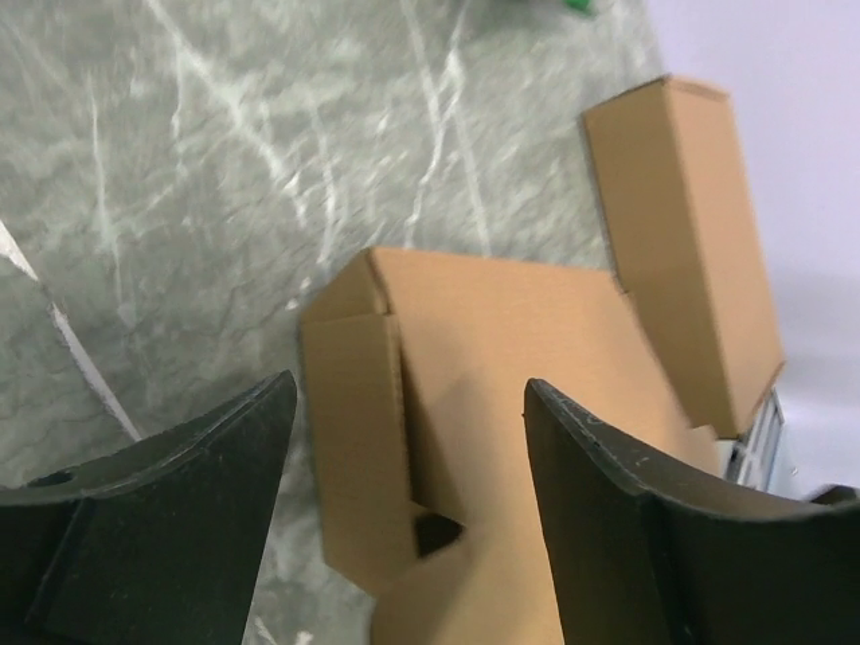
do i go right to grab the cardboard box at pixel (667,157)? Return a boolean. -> True
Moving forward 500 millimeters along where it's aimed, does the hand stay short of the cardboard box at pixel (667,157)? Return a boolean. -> False
